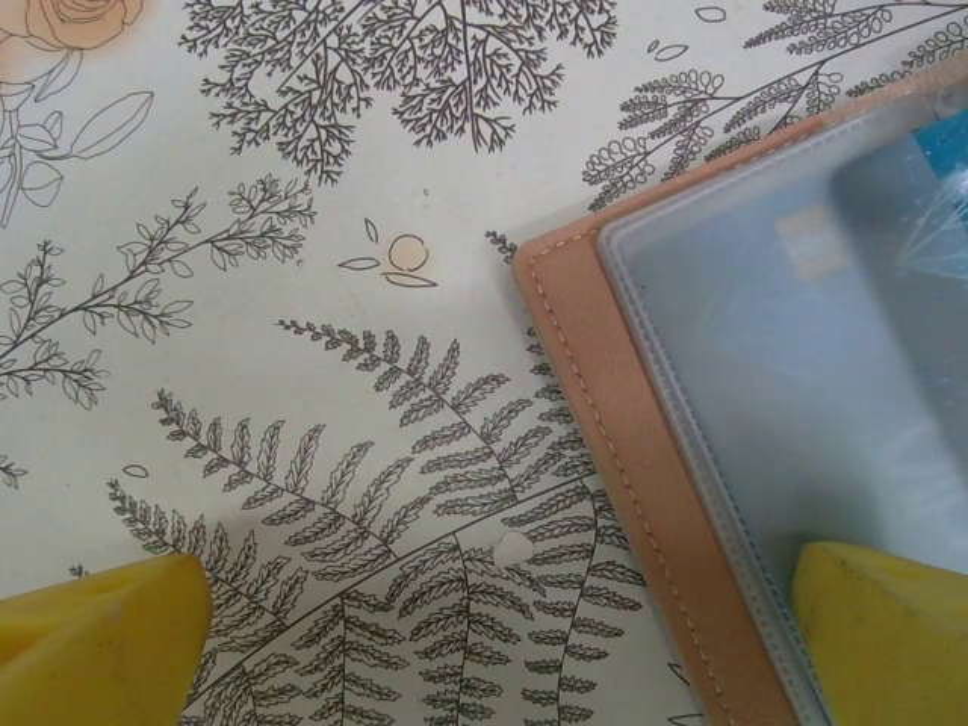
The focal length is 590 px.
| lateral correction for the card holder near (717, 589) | Right |
